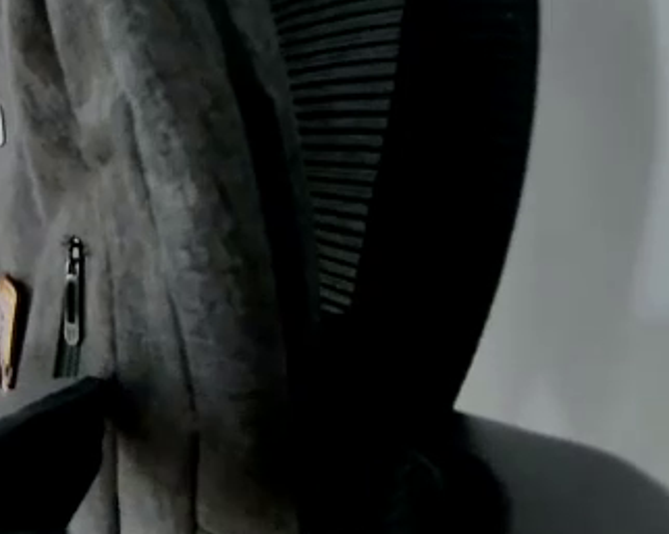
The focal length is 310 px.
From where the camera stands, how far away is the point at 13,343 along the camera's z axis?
109 mm

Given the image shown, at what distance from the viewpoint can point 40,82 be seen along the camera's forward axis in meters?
0.075

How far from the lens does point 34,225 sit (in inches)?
3.87

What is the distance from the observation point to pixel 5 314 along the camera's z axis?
0.347ft

